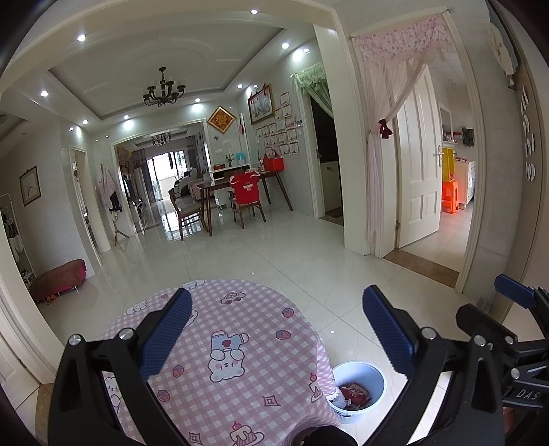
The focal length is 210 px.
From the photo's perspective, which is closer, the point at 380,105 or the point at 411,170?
the point at 380,105

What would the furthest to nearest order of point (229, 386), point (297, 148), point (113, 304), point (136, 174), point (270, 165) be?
point (136, 174)
point (270, 165)
point (297, 148)
point (113, 304)
point (229, 386)

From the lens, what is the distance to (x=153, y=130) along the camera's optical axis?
353.0 centimetres

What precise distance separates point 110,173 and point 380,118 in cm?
455.8

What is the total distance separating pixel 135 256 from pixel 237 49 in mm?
3369

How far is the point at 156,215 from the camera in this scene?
456.6 centimetres

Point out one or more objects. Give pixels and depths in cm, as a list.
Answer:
- pink checked cloth [237,343]: 37.8 cm

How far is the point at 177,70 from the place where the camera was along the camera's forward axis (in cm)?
225.2

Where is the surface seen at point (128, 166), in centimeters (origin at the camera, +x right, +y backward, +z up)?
(-365.2, -413.4, 156.8)

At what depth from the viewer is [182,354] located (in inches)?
13.73

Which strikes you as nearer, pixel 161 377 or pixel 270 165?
pixel 161 377

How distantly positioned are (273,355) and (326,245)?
1942 mm

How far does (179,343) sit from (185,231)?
3.320m

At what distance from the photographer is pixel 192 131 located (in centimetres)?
468.2

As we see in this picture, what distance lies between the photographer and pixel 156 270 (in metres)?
2.215

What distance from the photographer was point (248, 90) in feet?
11.527

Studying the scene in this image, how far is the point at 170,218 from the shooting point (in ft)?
14.689

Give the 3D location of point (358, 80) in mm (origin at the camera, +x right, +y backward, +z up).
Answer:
(671, -1300, 1214)
